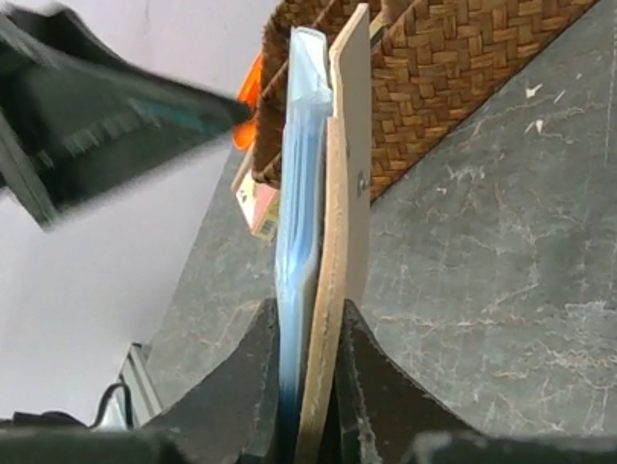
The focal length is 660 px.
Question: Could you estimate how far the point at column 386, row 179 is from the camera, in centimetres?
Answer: 44.1 cm

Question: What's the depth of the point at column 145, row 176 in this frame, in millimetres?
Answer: 275 mm

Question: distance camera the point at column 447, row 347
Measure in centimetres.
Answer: 34.3 cm

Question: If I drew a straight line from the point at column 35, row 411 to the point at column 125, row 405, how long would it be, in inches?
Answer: 6.5 in

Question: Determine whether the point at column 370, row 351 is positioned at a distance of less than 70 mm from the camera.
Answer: no

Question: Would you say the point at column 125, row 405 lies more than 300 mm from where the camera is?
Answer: yes

